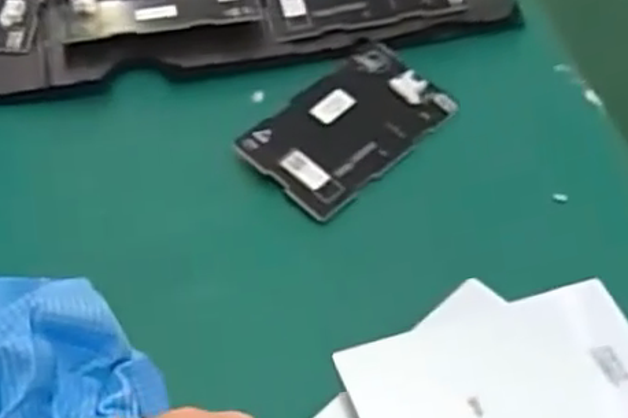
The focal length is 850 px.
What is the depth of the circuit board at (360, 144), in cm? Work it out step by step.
Endpoints: (276, 183), (411, 69)
Real span ≈ 8.3 cm
Span in the image = √((411 − 276)² + (183 − 69)²) = 177 px
Distance = focal length × real span / span in the image = 850 × 8.3 / 177 = 39.9 cm
